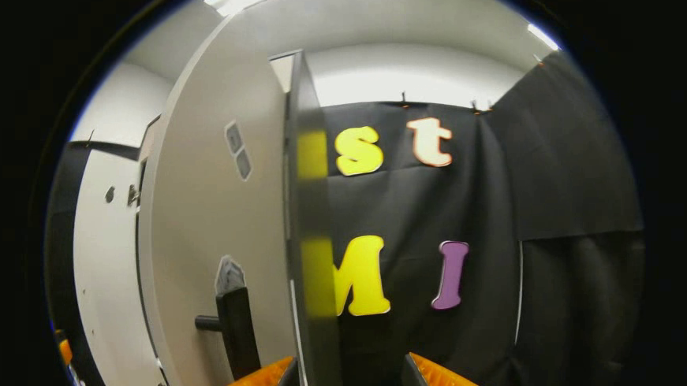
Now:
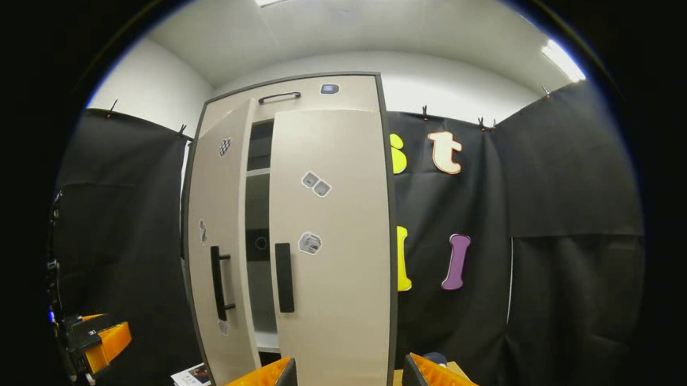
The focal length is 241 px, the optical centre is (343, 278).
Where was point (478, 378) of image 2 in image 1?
out of view
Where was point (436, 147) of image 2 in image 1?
[418, 137]
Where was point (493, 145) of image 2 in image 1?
[490, 129]
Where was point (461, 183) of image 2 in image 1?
[454, 178]
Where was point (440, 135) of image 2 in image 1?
[423, 122]
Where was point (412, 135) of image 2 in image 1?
[388, 125]
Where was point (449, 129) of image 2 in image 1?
[435, 115]
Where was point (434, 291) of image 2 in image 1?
[423, 312]
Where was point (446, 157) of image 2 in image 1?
[432, 148]
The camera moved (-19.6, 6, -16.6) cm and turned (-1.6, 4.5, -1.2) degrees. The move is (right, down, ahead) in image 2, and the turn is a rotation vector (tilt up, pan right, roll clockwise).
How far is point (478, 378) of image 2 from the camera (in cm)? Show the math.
Match in image 1: out of view, so can't triangulate
Depth by eye ≈ 116.3 cm
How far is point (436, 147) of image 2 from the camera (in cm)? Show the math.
Match in image 1: (418, 137)
Lens distortion: too large to triangulate
Depth by eye ≈ 91.6 cm
